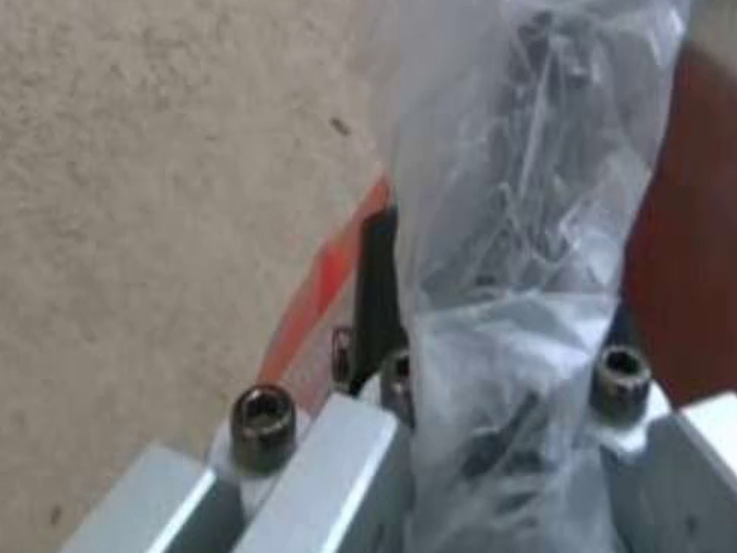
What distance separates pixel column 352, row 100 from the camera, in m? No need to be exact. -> Maybe 0.63 metres.
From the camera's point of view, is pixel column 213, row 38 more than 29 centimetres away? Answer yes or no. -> yes
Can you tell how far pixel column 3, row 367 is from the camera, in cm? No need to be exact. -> Roughly 45 centimetres.
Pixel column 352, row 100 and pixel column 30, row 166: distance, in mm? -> Close to 255 millimetres.
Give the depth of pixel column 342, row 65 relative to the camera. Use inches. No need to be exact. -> Estimated at 25 inches.
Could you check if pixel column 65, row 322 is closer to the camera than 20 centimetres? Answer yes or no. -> no
